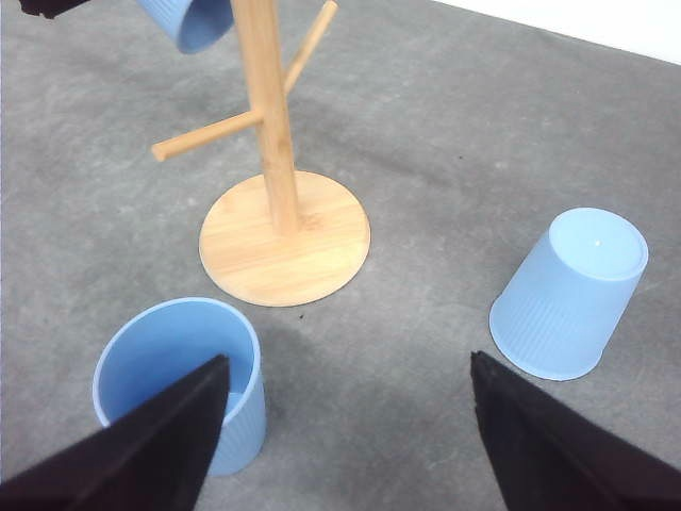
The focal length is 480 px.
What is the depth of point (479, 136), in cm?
52.0
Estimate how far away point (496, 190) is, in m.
0.471
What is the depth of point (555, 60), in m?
0.603
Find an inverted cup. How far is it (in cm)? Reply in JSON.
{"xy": [569, 293], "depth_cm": 29.3}
